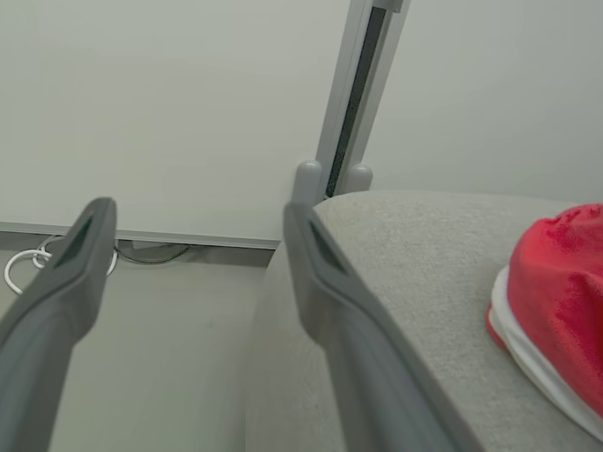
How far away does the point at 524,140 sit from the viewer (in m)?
0.73

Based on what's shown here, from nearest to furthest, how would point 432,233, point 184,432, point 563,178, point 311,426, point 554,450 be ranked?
1. point 554,450
2. point 311,426
3. point 432,233
4. point 184,432
5. point 563,178

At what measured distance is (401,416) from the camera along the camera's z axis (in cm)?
6.6

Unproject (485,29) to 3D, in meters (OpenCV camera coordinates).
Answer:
(0.245, -0.266, 0.617)

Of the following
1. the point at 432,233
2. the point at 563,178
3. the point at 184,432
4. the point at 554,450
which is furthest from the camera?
the point at 563,178

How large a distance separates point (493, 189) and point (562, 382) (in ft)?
1.98

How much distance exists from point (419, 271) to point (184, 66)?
0.43 metres

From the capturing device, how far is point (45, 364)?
63mm

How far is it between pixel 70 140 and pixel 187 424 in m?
0.45

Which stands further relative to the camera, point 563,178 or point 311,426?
point 563,178

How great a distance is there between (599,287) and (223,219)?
0.58m

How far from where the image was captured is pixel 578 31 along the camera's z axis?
2.097 ft

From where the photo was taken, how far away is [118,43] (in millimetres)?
531

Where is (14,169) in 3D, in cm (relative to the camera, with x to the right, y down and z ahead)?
(-46.4, -8.8, 60.6)

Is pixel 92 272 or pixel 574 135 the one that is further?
pixel 574 135

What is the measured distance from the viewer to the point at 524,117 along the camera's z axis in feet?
2.32

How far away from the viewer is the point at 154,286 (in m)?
0.73

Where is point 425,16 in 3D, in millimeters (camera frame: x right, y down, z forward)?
(163, -281, 592)

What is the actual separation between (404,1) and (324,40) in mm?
111

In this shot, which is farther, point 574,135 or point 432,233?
point 574,135

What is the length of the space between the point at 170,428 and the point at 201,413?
4.5 centimetres

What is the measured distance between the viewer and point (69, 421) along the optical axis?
50.9 centimetres

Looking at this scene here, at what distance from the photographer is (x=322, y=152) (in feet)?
2.27
